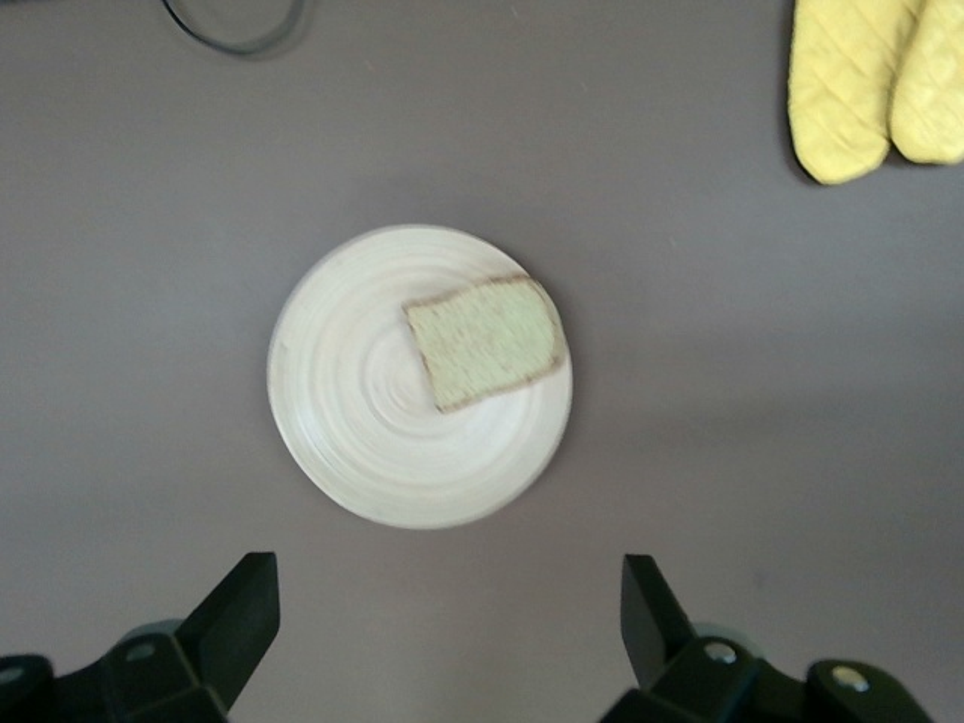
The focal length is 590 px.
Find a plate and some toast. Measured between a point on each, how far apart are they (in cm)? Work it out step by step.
Plate: pixel (348, 414), depth ≈ 61.6 cm
Toast: pixel (485, 344), depth ≈ 57.4 cm
Gap across the image ≈ 16.2 cm
Depth gap = 61.6 - 57.4 = 4.2 cm
Total distance = √(gap across the image² + depth gap²) = √(16.2² + 4.2²) = 16.7 cm
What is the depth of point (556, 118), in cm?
59.4
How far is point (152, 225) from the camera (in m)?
0.61
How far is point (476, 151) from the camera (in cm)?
59.9
